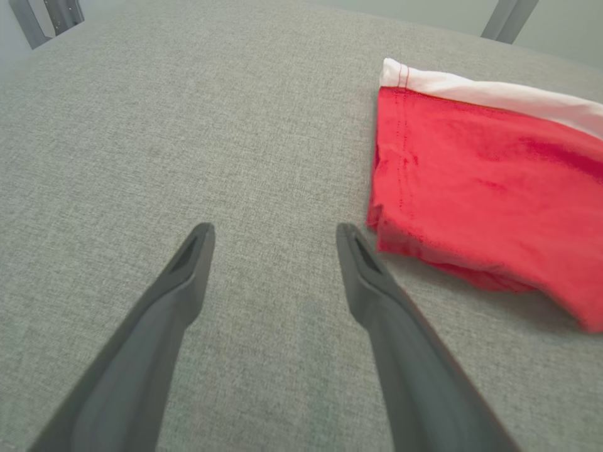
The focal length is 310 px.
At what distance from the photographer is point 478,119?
0.195 meters

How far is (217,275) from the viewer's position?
131 mm

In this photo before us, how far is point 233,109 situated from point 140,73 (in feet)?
0.263

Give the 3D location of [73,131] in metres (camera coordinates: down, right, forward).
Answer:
(-0.055, -0.132, 0.163)

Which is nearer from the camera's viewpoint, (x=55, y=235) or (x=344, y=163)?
(x=55, y=235)

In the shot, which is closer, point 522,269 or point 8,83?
point 522,269

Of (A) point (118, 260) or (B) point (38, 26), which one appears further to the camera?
(B) point (38, 26)

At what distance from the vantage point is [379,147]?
178 millimetres

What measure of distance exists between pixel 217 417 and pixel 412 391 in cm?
7.4

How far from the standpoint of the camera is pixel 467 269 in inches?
5.73

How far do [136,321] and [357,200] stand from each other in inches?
4.72

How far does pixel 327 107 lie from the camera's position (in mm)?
202

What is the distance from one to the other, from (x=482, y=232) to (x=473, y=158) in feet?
0.180

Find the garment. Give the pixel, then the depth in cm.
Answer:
[524, 207], 16.4 cm

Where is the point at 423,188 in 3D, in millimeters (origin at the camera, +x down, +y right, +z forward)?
(-19, 61, 162)

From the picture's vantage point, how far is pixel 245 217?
147 millimetres

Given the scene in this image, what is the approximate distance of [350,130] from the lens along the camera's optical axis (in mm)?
191

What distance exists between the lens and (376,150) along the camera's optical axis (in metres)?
0.180
